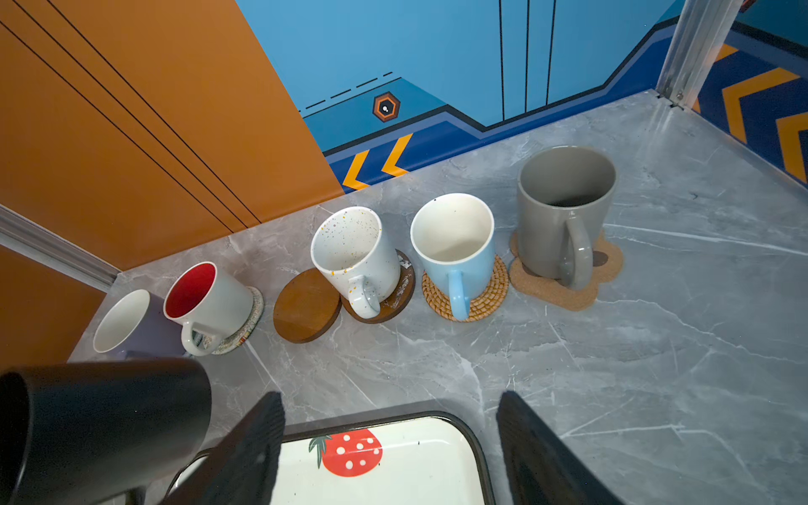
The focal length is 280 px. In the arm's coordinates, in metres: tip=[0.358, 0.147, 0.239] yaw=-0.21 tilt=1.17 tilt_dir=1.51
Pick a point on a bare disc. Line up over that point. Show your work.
Bare disc: pixel (306, 306)
Spot straight below the gripper: (471, 456)
Offset right in the image: about -0.207 m
Offset up in the image: about 0.173 m
Image right, in the arm's axes = (cos(yaw), sin(yaw)) = (cos(-0.21), sin(-0.21)) = (0.978, -0.208)
Image up, in the arm's axes = (-sin(yaw), cos(yaw)) = (0.208, 0.978)
Move = offset right * image right + offset up * image up = -0.207 * (0.978, -0.208) + 0.173 * (0.208, 0.978) = (-0.166, 0.212) m
New position = tip + move = (0.358, 0.147) + (-0.166, 0.212) = (0.192, 0.359) m
Distance to move = sqrt((-0.166)^2 + 0.212^2) = 0.269 m
Lined up before moving (within 0.02 m)? 0.269 >= 0.02, so no
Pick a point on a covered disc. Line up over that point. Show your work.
Covered disc: pixel (393, 306)
Spot straight below the gripper: (471, 456)
Offset right in the image: about -0.074 m
Offset up in the image: about 0.151 m
Image right, in the arm's axes = (cos(yaw), sin(yaw)) = (cos(-0.21), sin(-0.21)) = (0.978, -0.208)
Image up, in the arm's axes = (-sin(yaw), cos(yaw)) = (0.208, 0.978)
Move = offset right * image right + offset up * image up = -0.074 * (0.978, -0.208) + 0.151 * (0.208, 0.978) = (-0.041, 0.163) m
New position = tip + move = (0.358, 0.147) + (-0.041, 0.163) = (0.317, 0.310) m
Distance to move = sqrt((-0.041)^2 + 0.163^2) = 0.168 m
Lined up before moving (within 0.02 m)? 0.168 >= 0.02, so no
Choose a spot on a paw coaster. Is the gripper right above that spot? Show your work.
Paw coaster: pixel (546, 290)
Spot straight below the gripper: (471, 456)
Offset right in the image: about 0.108 m
Offset up in the image: about 0.143 m
Image right, in the arm's axes = (cos(yaw), sin(yaw)) = (cos(-0.21), sin(-0.21)) = (0.978, -0.208)
Image up, in the arm's axes = (-sin(yaw), cos(yaw)) = (0.208, 0.978)
Move = offset right * image right + offset up * image up = 0.108 * (0.978, -0.208) + 0.143 * (0.208, 0.978) = (0.135, 0.117) m
New position = tip + move = (0.358, 0.147) + (0.135, 0.117) = (0.493, 0.264) m
Distance to move = sqrt(0.135^2 + 0.117^2) = 0.179 m
Lined up (within 0.02 m)? 0.179 >= 0.02, so no
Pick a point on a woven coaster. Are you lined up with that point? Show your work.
Woven coaster: pixel (249, 325)
Spot straight below the gripper: (471, 456)
Offset right in the image: about -0.307 m
Offset up in the image: about 0.164 m
Image right, in the arm's axes = (cos(yaw), sin(yaw)) = (cos(-0.21), sin(-0.21)) = (0.978, -0.208)
Image up, in the arm's axes = (-sin(yaw), cos(yaw)) = (0.208, 0.978)
Move = offset right * image right + offset up * image up = -0.307 * (0.978, -0.208) + 0.164 * (0.208, 0.978) = (-0.266, 0.224) m
New position = tip + move = (0.358, 0.147) + (-0.266, 0.224) = (0.092, 0.371) m
Distance to move = sqrt((-0.266)^2 + 0.224^2) = 0.348 m
Lined up (within 0.02 m)? 0.348 >= 0.02, so no
